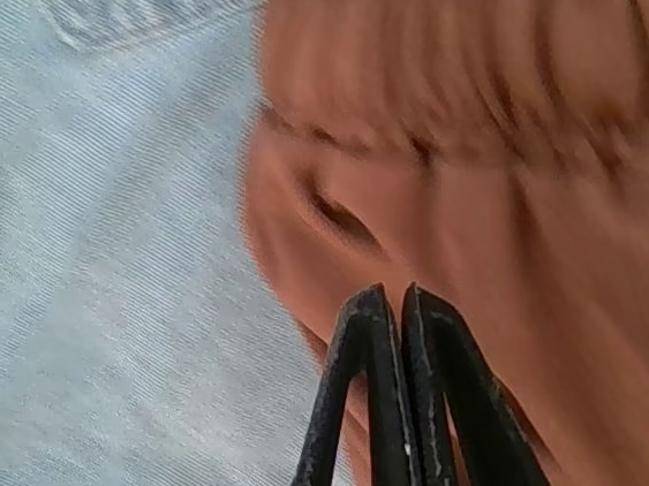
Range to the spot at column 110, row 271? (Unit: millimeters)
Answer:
~236 mm
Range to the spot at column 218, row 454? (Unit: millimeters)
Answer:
~234 mm
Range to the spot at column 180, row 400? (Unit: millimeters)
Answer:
~235 mm
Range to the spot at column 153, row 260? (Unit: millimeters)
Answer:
~232 mm
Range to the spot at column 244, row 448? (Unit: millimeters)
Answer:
~231 mm
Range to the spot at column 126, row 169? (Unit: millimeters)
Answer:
~230 mm
